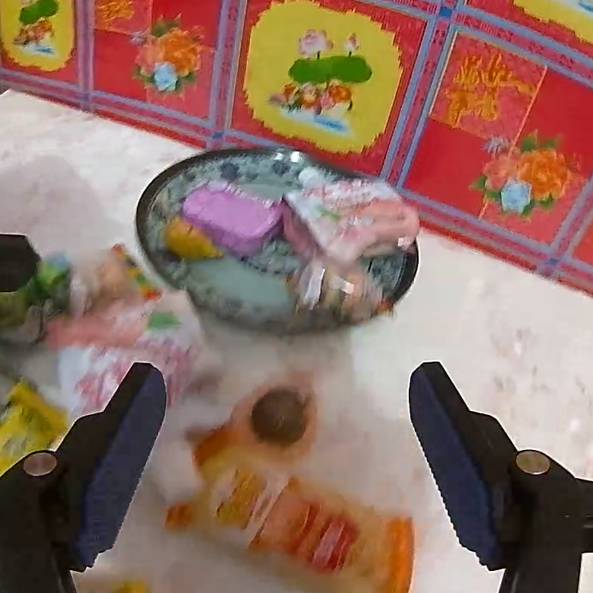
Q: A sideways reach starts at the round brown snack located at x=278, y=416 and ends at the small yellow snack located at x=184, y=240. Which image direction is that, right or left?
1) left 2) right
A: 1)
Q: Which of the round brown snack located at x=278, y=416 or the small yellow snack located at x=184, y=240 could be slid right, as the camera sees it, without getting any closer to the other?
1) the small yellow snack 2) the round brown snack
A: 2)
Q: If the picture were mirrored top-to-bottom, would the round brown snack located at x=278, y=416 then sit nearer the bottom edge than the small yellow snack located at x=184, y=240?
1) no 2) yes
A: 1)
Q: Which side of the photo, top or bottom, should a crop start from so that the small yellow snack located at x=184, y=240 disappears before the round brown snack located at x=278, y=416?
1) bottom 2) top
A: 2)
